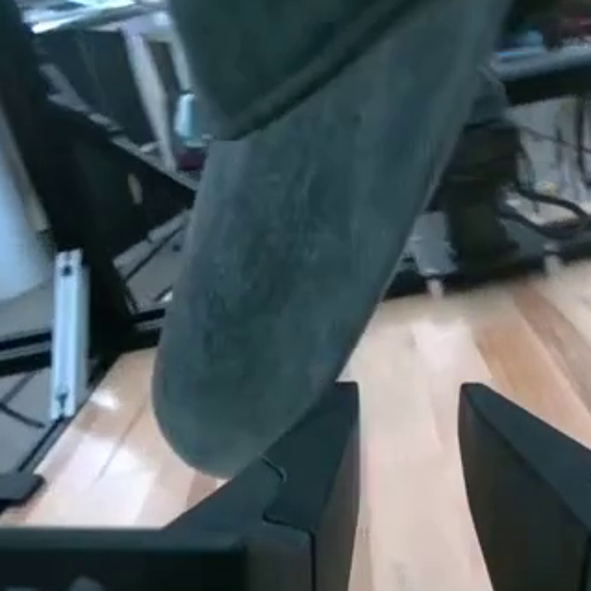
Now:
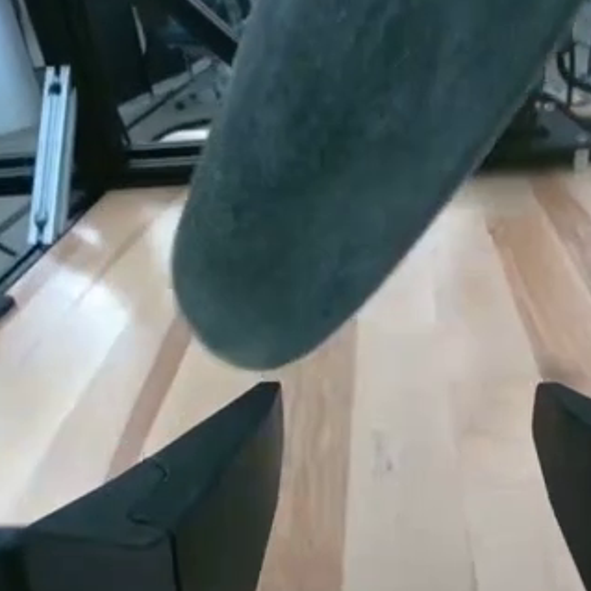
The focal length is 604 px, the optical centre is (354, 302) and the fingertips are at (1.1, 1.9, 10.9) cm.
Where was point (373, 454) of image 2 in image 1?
[396, 588]
